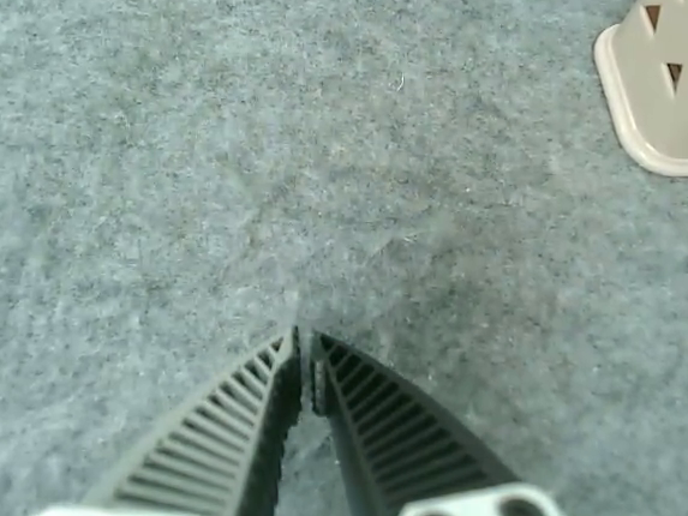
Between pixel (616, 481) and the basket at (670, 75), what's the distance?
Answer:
137 mm
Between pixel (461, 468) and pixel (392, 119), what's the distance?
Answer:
148 mm
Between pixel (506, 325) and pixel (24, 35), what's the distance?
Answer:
202 mm
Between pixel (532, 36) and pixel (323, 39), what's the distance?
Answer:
89 mm
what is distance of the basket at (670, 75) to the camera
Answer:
189 mm
